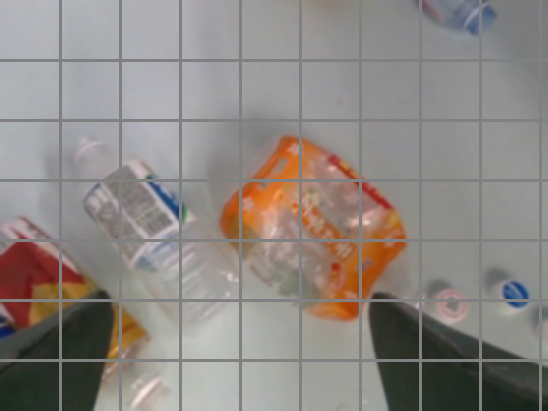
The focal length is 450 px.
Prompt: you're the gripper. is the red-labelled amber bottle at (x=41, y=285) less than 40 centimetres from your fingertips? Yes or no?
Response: yes

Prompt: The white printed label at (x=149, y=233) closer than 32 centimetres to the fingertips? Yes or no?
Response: yes

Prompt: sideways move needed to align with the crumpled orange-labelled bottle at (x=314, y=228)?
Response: right: 6.2 centimetres

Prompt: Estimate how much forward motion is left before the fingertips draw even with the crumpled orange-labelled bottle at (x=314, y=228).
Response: 17.0 centimetres

